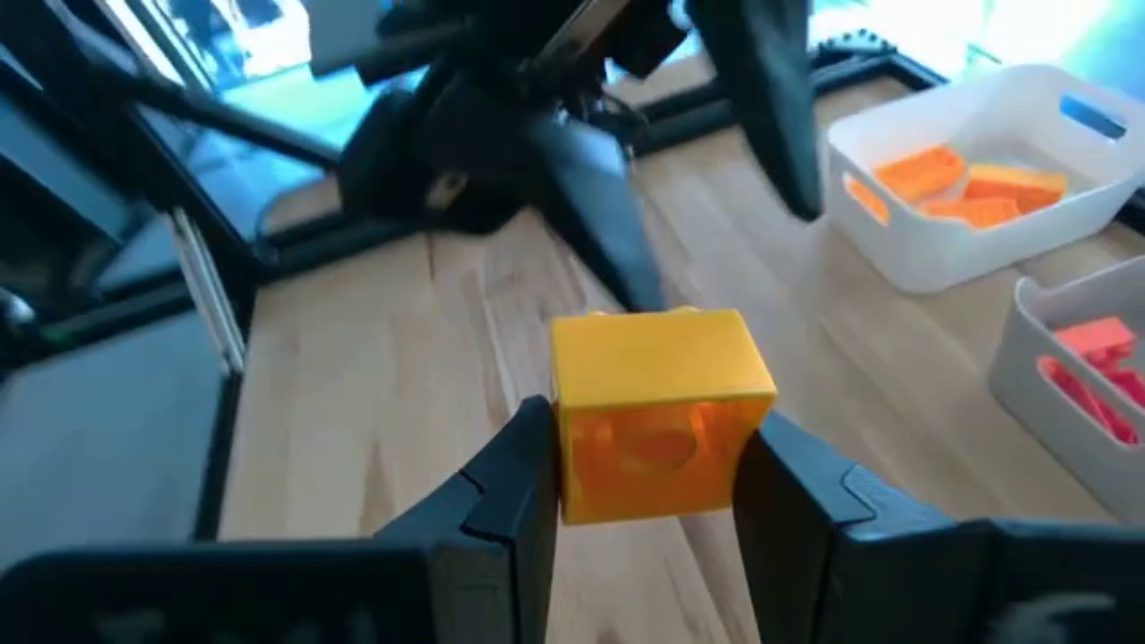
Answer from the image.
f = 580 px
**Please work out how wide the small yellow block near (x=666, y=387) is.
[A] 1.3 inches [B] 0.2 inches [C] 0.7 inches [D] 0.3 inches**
[A] 1.3 inches

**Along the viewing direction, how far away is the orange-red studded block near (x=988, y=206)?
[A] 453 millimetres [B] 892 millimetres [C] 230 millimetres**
[A] 453 millimetres

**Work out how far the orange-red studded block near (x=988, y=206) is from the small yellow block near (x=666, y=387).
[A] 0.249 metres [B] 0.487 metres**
[B] 0.487 metres

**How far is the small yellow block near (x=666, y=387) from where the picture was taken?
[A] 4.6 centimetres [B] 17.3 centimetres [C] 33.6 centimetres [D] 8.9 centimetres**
[D] 8.9 centimetres

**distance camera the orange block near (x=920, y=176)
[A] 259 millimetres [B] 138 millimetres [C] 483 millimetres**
[C] 483 millimetres

